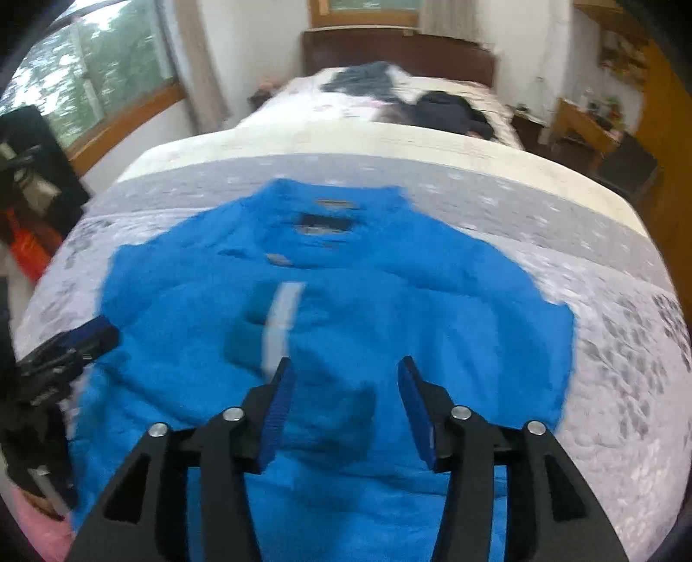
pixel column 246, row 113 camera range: 77.8 in
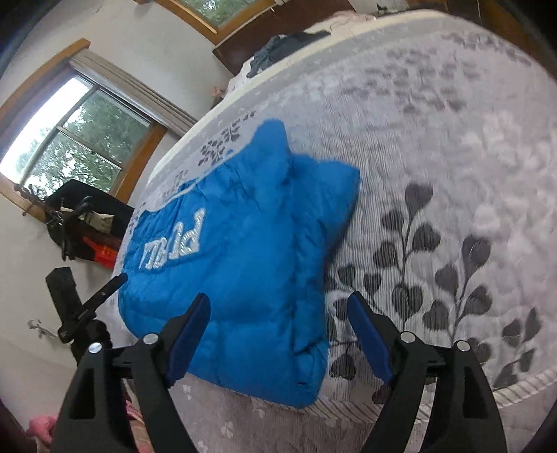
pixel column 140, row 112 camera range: 65.9 in
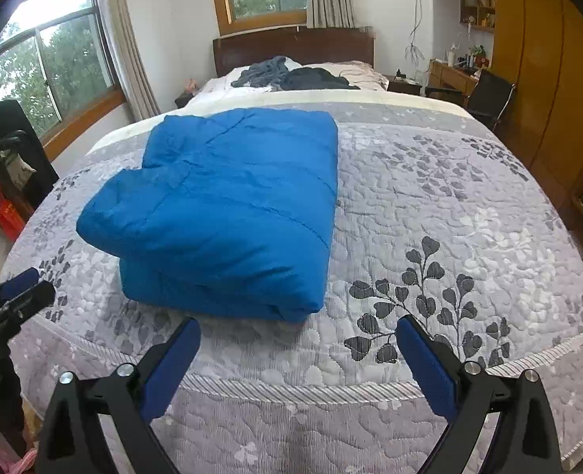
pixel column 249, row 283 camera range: 6.6 in
